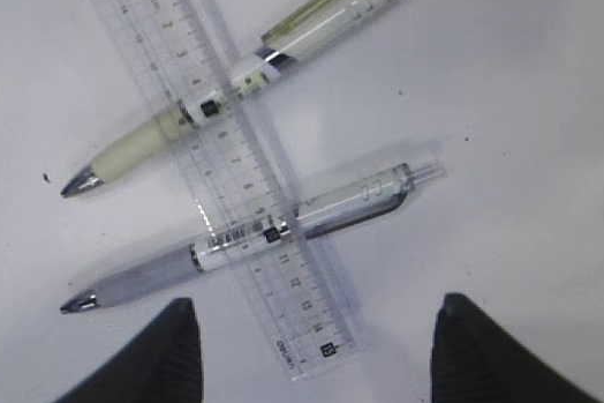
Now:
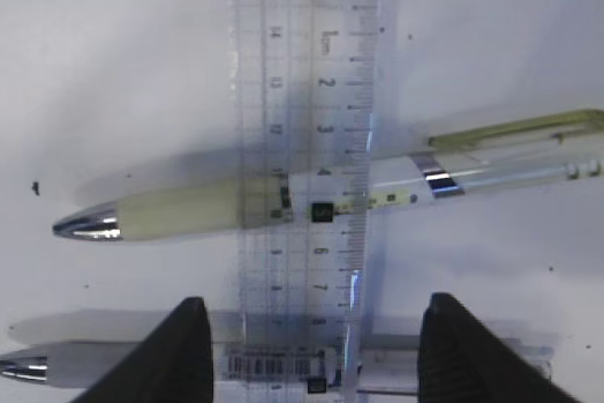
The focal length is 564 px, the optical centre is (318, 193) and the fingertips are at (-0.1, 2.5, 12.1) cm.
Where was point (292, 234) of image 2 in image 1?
[198, 130]
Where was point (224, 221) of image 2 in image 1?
[153, 140]
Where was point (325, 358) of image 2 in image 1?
[267, 212]
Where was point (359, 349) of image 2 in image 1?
[286, 196]
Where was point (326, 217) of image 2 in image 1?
[213, 110]
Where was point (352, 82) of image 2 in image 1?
[182, 18]
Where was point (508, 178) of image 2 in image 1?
[318, 37]
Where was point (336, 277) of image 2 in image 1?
[242, 149]
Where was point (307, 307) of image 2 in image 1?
[235, 179]
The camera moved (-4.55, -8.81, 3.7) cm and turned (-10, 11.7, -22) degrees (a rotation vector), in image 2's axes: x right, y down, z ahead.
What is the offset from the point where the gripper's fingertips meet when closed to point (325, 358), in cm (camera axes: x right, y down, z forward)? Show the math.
Same point in image 1: (267, 212)
Lens distortion: small
Without the rotation = (267, 212) rotated by (10, -11.7, 22) degrees = (164, 69)
Disparity in y = 69 - 358 = -289 px
Pixels from centre = 69 - 193 = -124 px
Depth = (focal length · move down - pixels from centre · move ahead) / disparity = (564 · (-8.81) - (-124) · 3.7) / (-289) = (-4968.84 - (-458.8)) / (-289) = -4510.04 / (-289) = 15.6 cm
Right of the camera = (x - centre x) · depth / focal length = (325 - 318) · 15.6 / 564 = 0.2 cm
Down from the camera = (y - centre y) · depth / focal length = (358 - 193) · 15.6 / 564 = 4.6 cm
From the fingertips = (right, down, depth) - fingertips = (0.2, 4.6, 15.6) - (-0.1, 2.5, 12.1) = (0.3, 2.1, 3.5) cm
Between the fingers? no
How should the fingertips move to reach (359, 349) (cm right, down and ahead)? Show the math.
Same point in image 1: (286, 196)
Lens distortion: small
Without the rotation = (286, 196) rotated by (10, -11.7, 22) degrees = (189, 62)
Disparity in y = 62 - 349 = -287 px
Pixels from centre = 62 - 193 = -131 px
Depth = (focal length · move down - pixels from centre · move ahead) / disparity = (564 · (-8.81) - (-131) · 3.7) / (-287) = (-4968.84 - (-484.7)) / (-287) = -4484.14 / (-287) = 15.6 cm
Right of the camera = (x - centre x) · depth / focal length = (359 - 318) · 15.6 / 564 = 1.1 cm
Down from the camera = (y - centre y) · depth / focal length = (349 - 193) · 15.6 / 564 = 4.3 cm
From the fingertips = (right, down, depth) - fingertips = (1.1, 4.3, 15.6) - (-0.1, 2.5, 12.1) = (1.2, 1.8, 3.5) cm
Between the fingers? no
